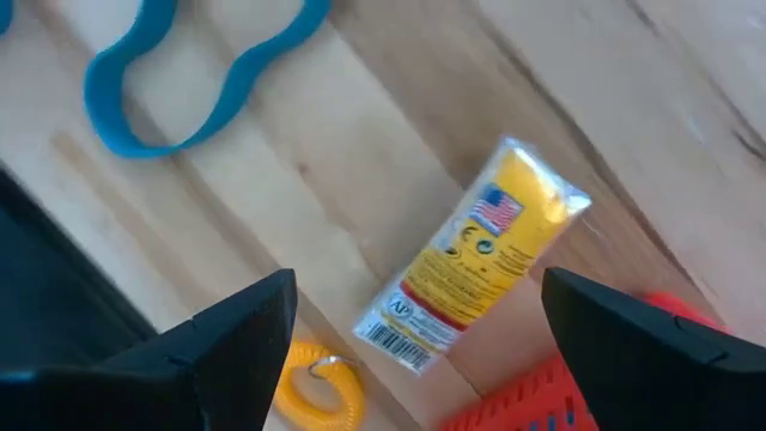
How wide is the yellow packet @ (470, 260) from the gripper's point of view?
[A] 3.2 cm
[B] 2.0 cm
[A]
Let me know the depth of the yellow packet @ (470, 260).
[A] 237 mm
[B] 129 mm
[B]
